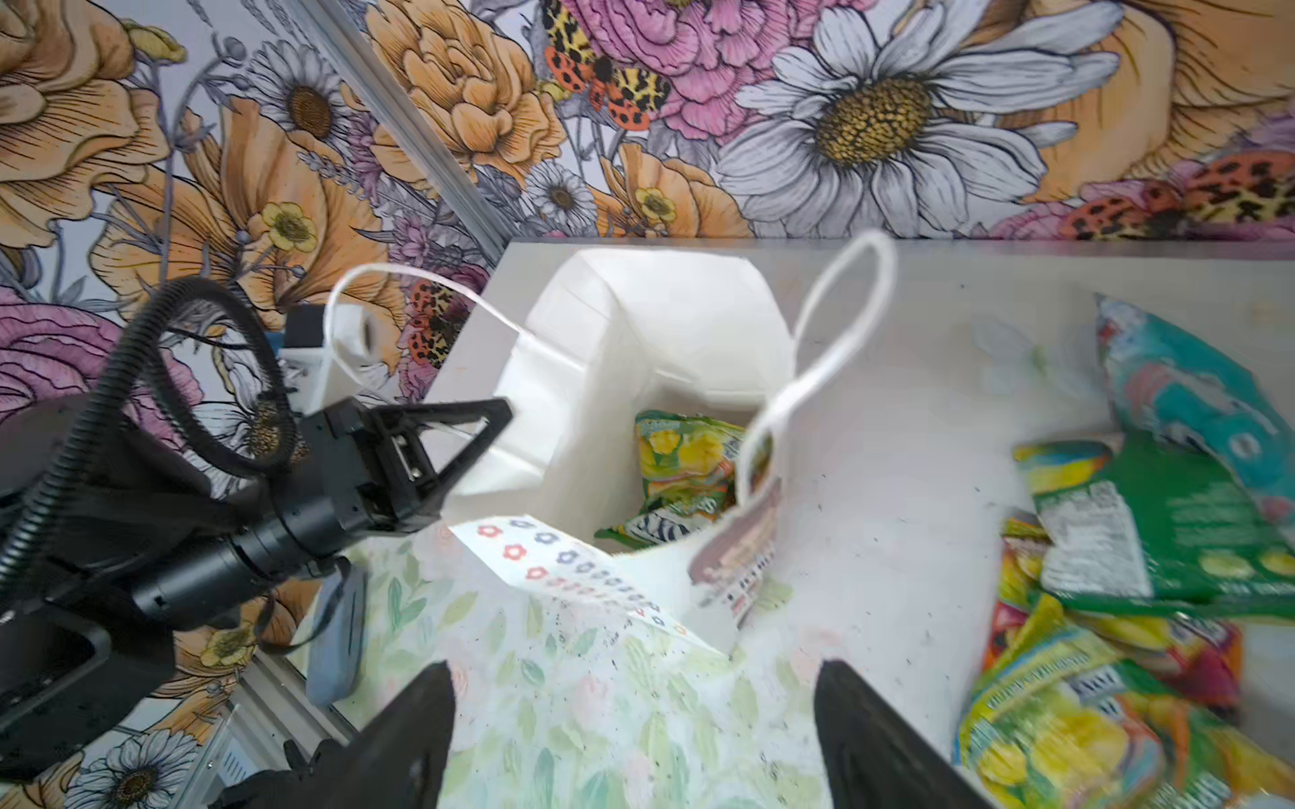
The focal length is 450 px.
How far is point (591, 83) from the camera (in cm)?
52.9
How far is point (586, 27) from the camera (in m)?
0.477
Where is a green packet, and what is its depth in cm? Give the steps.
Location: (1167, 543)
Edges: (1153, 614), (1155, 440)
Size in pixels = sqrt((1155 - 1153)**2 + (614 - 440)**2) = 174 px
Real size ~ 10.8 cm
Depth = focal length * real size / size in pixels = 450 * 10.8 / 174 = 27.9 cm
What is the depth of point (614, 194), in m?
0.669
